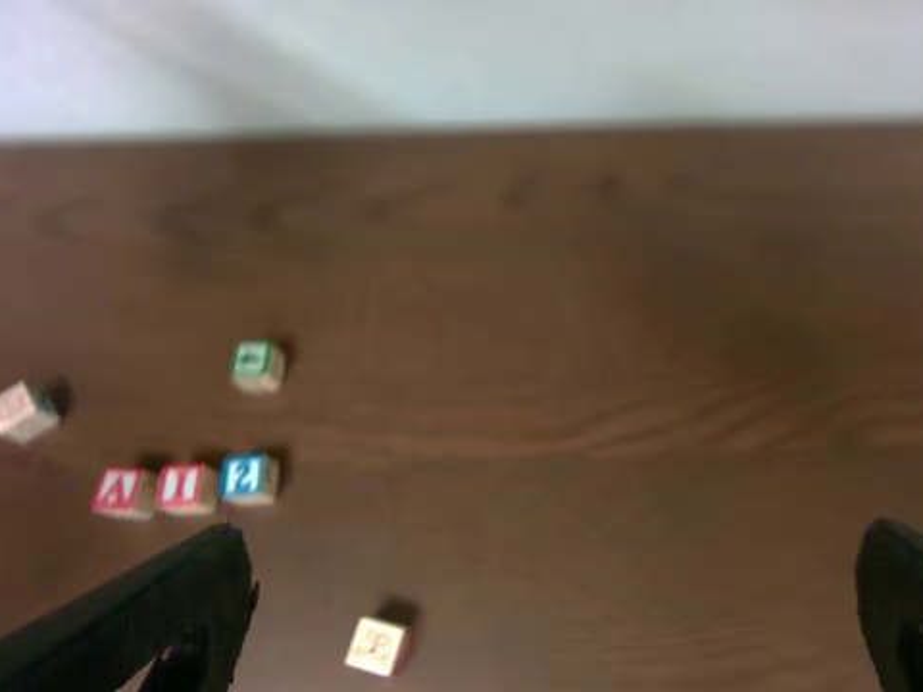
The left/right displacement of the white block near x=381, y=637 relative to the tool tip is 10.9 cm to the left.
As shown by the wrist cam, the gripper reaches the white block near x=381, y=637 in aim by moving down.
Along the gripper's pointing direction, the white block near x=381, y=637 lies ahead of the fingertips by 22.2 cm.
